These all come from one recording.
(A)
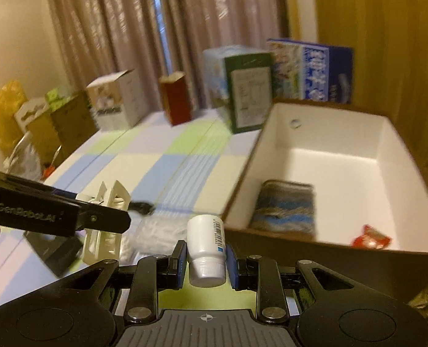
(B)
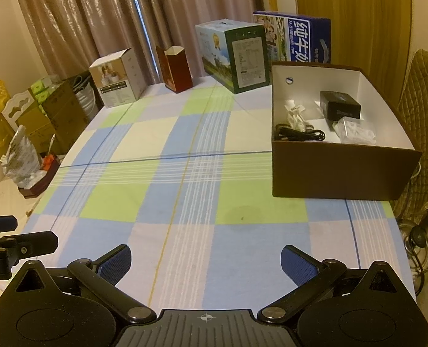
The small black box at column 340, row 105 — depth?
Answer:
around 418 millimetres
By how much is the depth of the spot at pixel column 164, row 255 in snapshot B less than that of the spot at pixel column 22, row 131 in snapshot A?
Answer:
816 millimetres
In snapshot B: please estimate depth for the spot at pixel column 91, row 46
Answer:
around 1356 millimetres
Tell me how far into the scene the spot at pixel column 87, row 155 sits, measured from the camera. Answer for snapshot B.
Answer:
around 581 millimetres
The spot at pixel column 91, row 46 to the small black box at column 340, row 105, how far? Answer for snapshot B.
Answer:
around 1717 millimetres
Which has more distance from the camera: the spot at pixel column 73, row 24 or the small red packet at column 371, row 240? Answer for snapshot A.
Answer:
the spot at pixel column 73, row 24
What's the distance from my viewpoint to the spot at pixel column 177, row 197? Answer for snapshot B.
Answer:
around 412 millimetres
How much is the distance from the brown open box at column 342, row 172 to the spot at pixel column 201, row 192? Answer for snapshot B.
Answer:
around 241 millimetres
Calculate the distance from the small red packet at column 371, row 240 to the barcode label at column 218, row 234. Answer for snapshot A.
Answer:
around 234 millimetres
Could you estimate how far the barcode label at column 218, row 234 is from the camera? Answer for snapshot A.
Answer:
around 137 millimetres
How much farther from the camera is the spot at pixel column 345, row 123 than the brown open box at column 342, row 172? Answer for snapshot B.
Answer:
around 94 millimetres
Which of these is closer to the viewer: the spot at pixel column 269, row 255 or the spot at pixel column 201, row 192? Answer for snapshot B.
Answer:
the spot at pixel column 269, row 255
